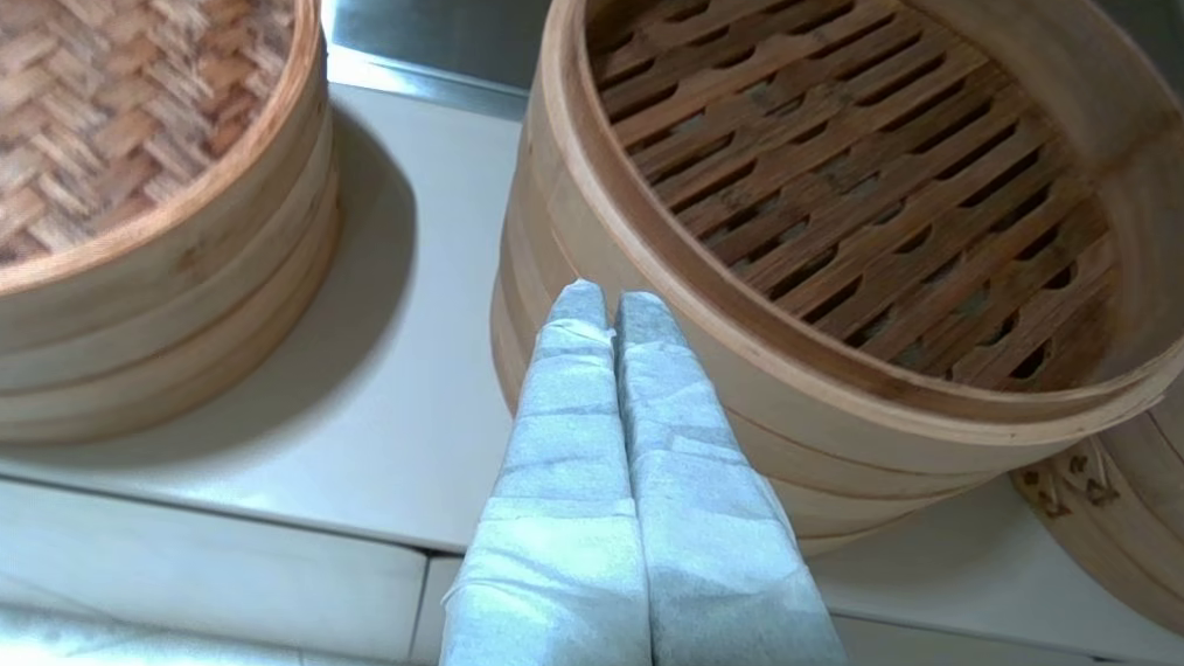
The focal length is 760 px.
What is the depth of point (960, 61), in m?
0.356
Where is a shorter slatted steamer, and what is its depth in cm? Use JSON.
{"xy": [730, 320], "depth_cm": 23.4}
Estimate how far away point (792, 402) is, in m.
0.241
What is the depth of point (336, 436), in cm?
40.2
